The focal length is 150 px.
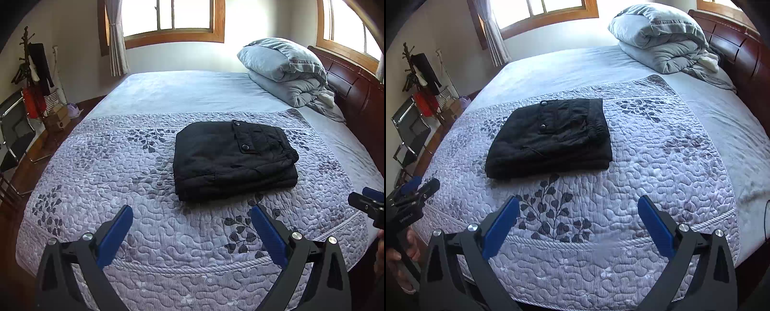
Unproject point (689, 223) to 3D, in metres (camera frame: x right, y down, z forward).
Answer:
(0.213, 0.129, 0.203)

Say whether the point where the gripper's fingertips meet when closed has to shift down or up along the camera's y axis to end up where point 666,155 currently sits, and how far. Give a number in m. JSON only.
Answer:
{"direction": "up", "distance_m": 0.042}

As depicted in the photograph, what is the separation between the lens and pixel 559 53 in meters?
0.927

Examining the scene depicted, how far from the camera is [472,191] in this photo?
29.9cm

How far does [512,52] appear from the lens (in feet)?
4.591

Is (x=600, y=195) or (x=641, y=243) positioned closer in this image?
(x=641, y=243)

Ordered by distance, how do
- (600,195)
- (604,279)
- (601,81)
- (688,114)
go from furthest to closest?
(601,81)
(688,114)
(600,195)
(604,279)

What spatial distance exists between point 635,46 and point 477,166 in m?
0.979

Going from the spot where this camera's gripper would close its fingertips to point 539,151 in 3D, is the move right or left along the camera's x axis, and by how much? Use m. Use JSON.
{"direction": "left", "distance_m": 0.079}

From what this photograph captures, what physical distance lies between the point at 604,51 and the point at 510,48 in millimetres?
1357

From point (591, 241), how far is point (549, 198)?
4.77 inches

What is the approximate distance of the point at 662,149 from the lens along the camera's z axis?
304mm

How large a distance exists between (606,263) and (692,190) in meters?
0.219

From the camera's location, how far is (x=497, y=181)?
1.061ft

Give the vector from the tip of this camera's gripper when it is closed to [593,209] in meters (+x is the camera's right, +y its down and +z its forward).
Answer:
(0.026, 0.062, 0.132)

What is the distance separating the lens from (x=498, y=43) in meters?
1.220

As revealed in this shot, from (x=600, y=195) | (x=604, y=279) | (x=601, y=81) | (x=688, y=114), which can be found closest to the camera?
(x=604, y=279)

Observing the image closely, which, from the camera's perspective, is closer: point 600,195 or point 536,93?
point 600,195

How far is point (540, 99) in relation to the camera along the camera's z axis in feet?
1.736

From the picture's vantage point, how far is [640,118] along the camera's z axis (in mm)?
387

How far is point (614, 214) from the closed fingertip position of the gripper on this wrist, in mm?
152

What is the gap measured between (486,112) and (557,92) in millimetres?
340

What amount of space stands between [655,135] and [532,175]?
0.316 meters

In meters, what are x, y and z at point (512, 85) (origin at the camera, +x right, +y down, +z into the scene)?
(-0.366, -0.395, 0.677)

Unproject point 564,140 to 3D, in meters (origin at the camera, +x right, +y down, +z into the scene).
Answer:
(-0.028, -0.034, 0.291)

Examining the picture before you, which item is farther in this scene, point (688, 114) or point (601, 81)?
point (601, 81)

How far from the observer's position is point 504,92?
2.082ft
